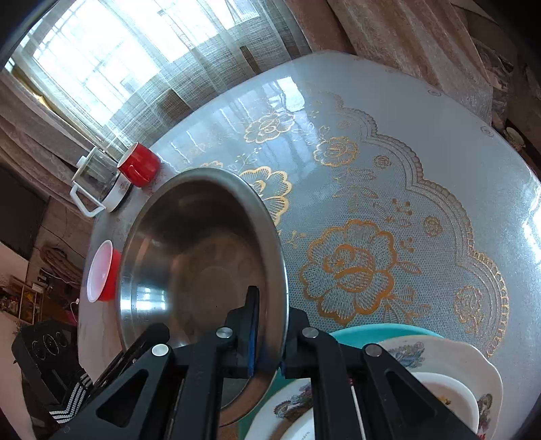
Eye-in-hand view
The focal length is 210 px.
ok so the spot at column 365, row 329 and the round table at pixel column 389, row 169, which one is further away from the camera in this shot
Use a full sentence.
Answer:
Of the spot at column 365, row 329 and the round table at pixel column 389, row 169, the more remote from the camera is the round table at pixel column 389, row 169.
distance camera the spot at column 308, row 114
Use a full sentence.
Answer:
The distance from the camera to the spot at column 308, row 114 is 11 inches.
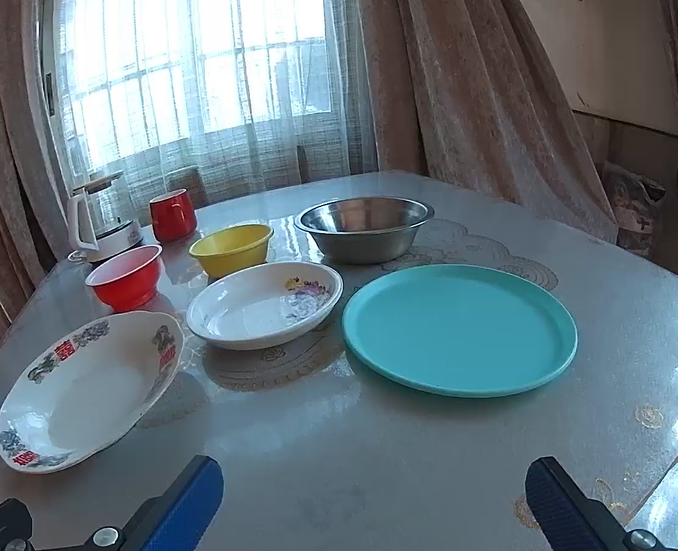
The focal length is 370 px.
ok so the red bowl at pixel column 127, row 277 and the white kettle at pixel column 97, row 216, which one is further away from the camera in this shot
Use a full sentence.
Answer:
Of the red bowl at pixel column 127, row 277 and the white kettle at pixel column 97, row 216, the more remote from the camera is the white kettle.
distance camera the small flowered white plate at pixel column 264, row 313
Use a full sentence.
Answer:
The distance from the camera to the small flowered white plate at pixel column 264, row 313 is 15 inches.
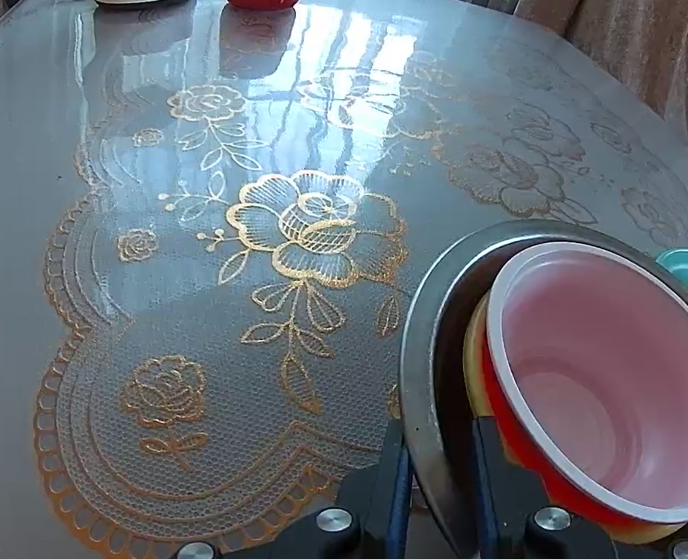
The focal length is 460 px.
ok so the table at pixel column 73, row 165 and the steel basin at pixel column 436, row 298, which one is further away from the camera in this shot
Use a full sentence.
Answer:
Of the table at pixel column 73, row 165 and the steel basin at pixel column 436, row 298, the more remote from the camera is the table.
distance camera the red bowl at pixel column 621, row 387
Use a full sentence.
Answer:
The distance from the camera to the red bowl at pixel column 621, row 387 is 6 inches.
